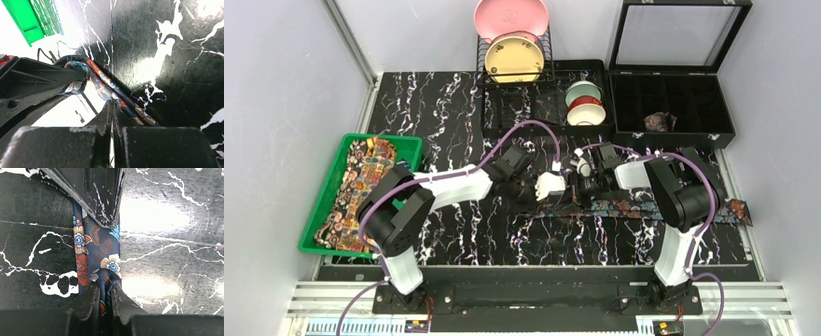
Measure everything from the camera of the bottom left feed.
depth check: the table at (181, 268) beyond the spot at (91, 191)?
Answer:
yes
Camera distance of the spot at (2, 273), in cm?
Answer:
15.3 cm
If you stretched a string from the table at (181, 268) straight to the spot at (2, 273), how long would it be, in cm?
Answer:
16.6 cm
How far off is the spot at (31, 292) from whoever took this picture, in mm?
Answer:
158 mm
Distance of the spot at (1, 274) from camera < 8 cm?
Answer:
no
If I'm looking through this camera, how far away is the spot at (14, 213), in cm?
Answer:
14.7 cm
